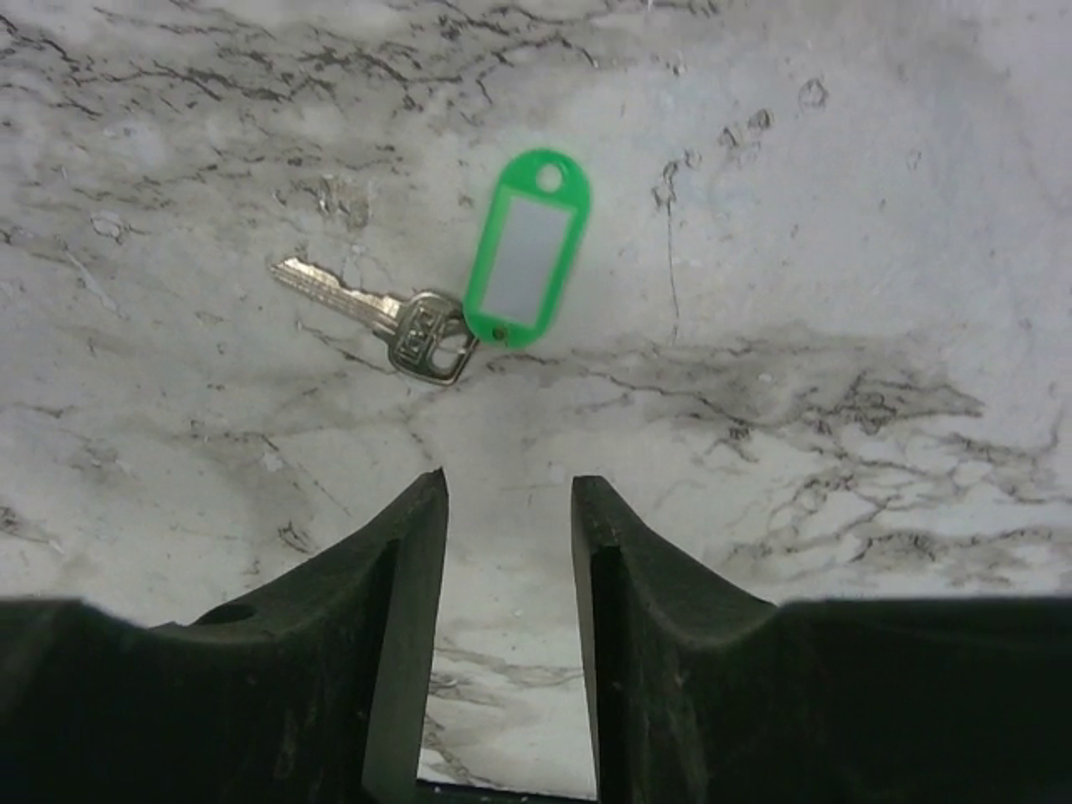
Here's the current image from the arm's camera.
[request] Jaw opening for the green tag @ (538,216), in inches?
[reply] 0.9
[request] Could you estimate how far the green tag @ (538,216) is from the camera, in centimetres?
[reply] 15.4
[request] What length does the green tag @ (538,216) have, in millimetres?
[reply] 48
